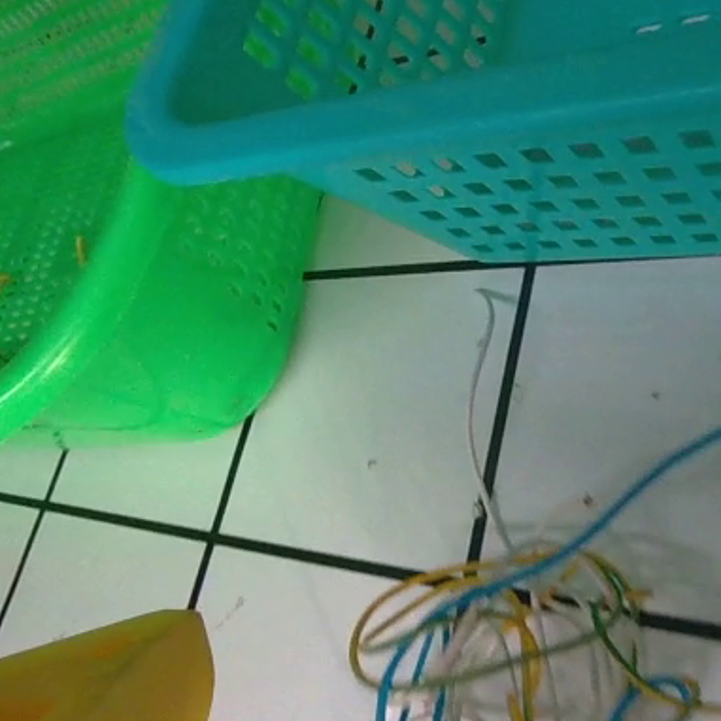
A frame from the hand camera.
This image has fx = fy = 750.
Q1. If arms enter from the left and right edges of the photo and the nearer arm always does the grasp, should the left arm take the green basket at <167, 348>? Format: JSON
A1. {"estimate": "yes"}

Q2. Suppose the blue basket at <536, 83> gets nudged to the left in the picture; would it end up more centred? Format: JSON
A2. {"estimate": "yes"}

